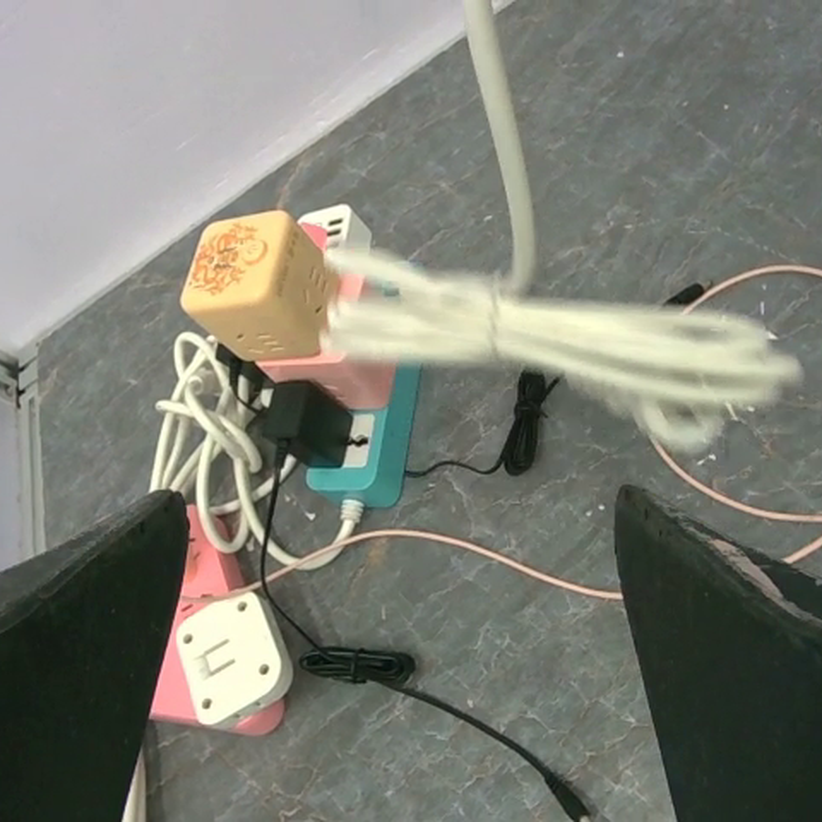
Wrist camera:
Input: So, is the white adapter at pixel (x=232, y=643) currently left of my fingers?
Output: Yes
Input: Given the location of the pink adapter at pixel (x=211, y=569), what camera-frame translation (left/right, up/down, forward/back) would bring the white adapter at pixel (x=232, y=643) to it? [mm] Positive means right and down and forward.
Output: -24, -30, +49
